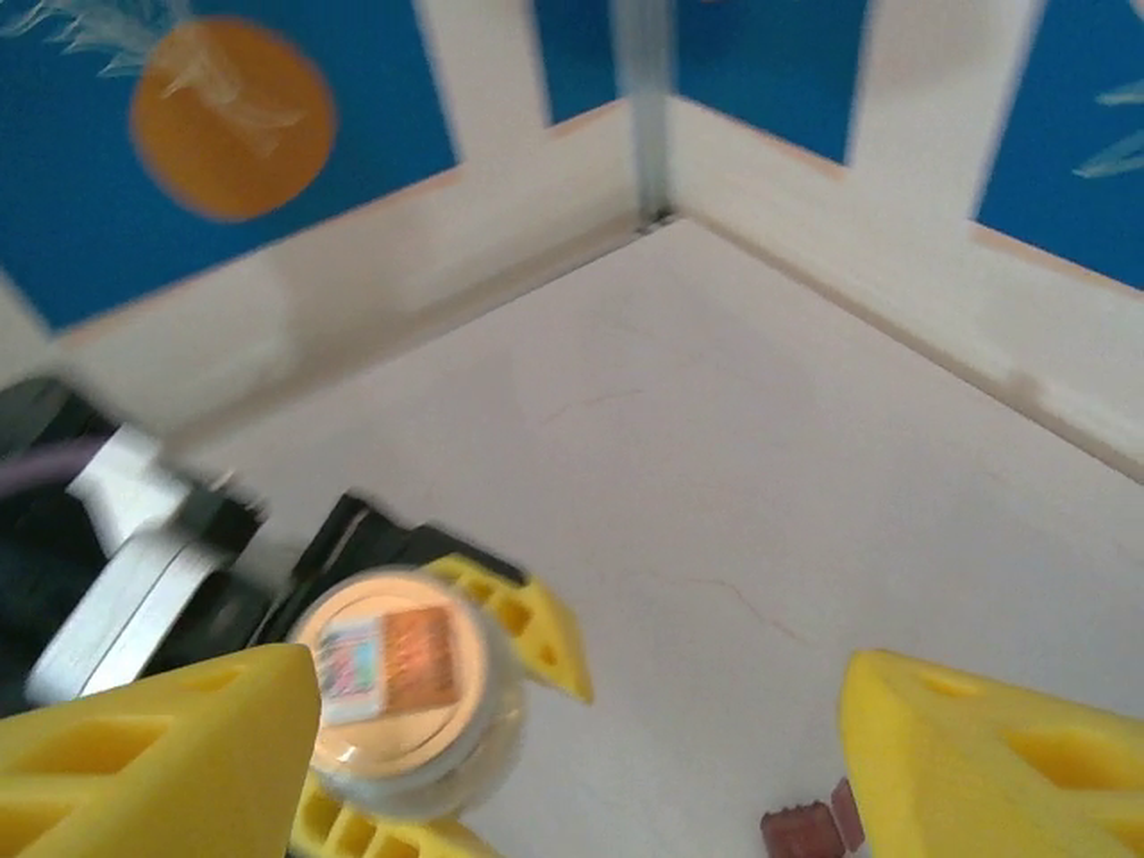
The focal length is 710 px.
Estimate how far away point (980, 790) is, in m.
0.06
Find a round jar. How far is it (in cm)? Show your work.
Position in the image: (419, 674)
Edge pixels: (393, 569), (431, 818)
Apparent size = sqrt((431 - 393)^2 + (818 - 569)^2) = 252 px
Real size: about 4.7 cm
Depth = focal length * real size / apparent size = 710 * 4.7 / 252 = 13.2 cm
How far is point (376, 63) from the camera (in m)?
0.63
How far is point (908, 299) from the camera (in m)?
0.64
